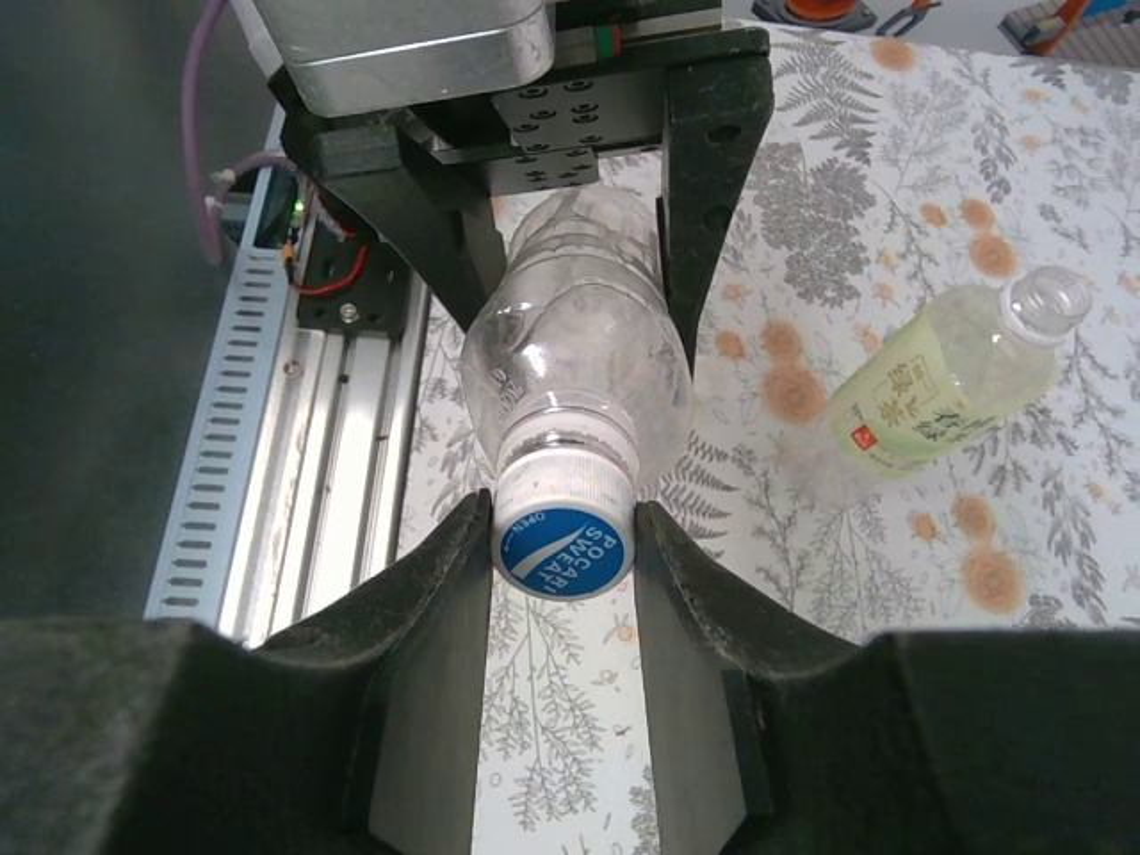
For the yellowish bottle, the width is 2 inches.
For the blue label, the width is 1 inch.
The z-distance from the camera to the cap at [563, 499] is 5 inches.
